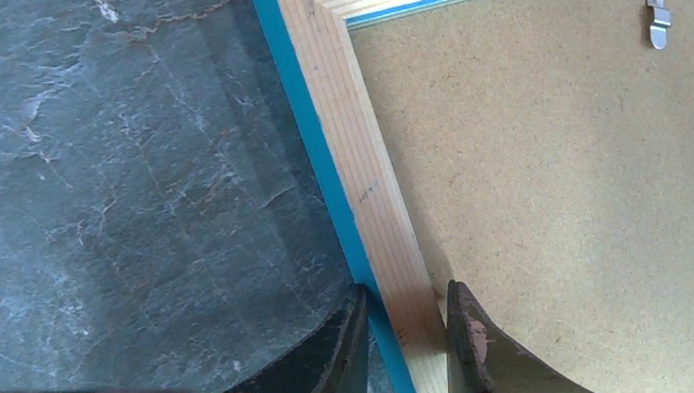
What's farther from the viewpoint: the spot at (675, 178) or the spot at (10, 305)? Answer: spot at (675, 178)
Quick one: the spot at (111, 374) nearer the lens than the spot at (511, 295)? Answer yes or no. Answer: Yes
whats closer to the camera the spot at (105, 282) or the spot at (606, 42) Answer: spot at (105, 282)
Camera distance of the spot at (276, 59) (metres)? Just the number. Answer: 0.136
